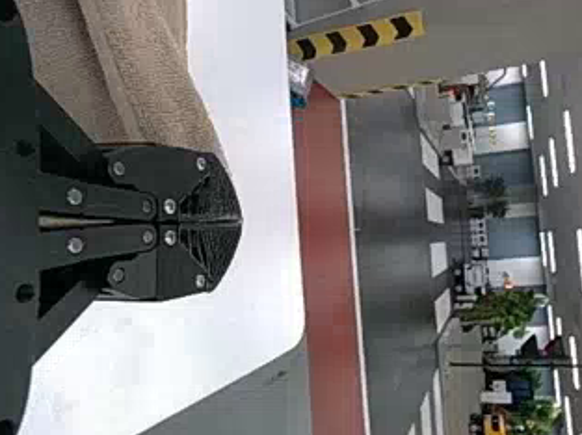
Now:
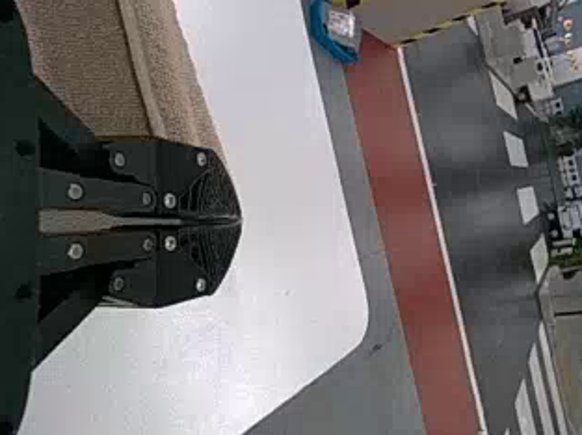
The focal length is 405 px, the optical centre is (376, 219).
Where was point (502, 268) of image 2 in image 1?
[408, 315]
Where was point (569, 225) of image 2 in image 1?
[473, 283]
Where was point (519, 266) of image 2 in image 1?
[423, 315]
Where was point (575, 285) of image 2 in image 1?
[472, 338]
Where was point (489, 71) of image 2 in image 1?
[421, 133]
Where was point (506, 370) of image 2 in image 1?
[398, 415]
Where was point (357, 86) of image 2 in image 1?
[300, 129]
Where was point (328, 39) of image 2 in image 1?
hidden
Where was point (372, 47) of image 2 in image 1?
[320, 96]
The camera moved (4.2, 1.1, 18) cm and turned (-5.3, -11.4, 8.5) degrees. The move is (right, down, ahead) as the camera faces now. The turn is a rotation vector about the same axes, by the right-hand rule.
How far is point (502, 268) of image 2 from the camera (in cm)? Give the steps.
Match in image 1: (408, 315)
Lens distortion: small
Corrected for the turn = (408, 315) rotated by (5.3, 11.4, -8.5) degrees = (502, 267)
Parallax in y = 267 - 268 = -1 px, too small to triangulate
Depth ~ 441.9 cm
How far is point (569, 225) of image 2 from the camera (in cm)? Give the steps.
Match in image 1: (473, 283)
Lens distortion: small
Corrected for the turn = (473, 283) rotated by (5.3, 11.4, -8.5) degrees = (569, 226)
Parallax in y = 226 - 225 = 1 px, too small to triangulate
Depth ~ 842.5 cm
